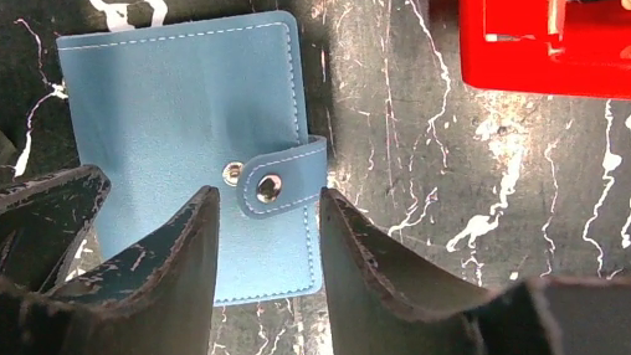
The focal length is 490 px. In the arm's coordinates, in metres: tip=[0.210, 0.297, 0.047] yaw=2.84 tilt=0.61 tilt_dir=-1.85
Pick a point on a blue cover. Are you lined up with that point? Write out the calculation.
Blue cover: pixel (174, 103)
Spot straight below the gripper: (272, 193)
Error right in the picture ~ -0.032 m
Error up in the picture ~ 0.028 m
Picture right, in the arm's axes = (cos(yaw), sin(yaw)) = (cos(2.84), sin(2.84)) = (-0.955, 0.297)
Picture up, in the arm's axes = (-sin(yaw), cos(yaw)) = (-0.297, -0.955)
Move = error right * picture right + error up * picture up = -0.032 * (-0.955, 0.297) + 0.028 * (-0.297, -0.955) = (0.022, -0.036) m
Target = tip + move = (0.210, 0.297) + (0.022, -0.036) = (0.232, 0.261) m
Distance to move = sqrt(0.022**2 + (-0.036)**2) = 0.042 m
Lined up (within 0.02 m)? 0.042 >= 0.02, so no
